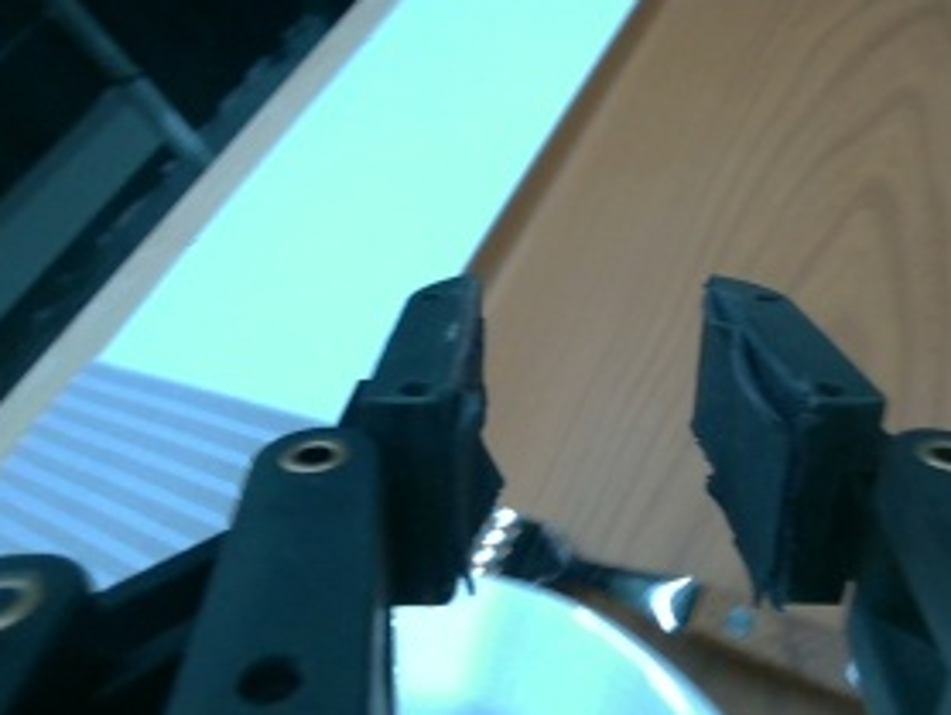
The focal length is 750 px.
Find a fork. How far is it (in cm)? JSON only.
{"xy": [781, 641], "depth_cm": 16.3}
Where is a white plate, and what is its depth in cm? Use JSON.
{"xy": [535, 692], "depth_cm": 16.7}
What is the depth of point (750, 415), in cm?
9.1
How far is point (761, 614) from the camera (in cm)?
16.8
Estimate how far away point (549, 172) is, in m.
0.329
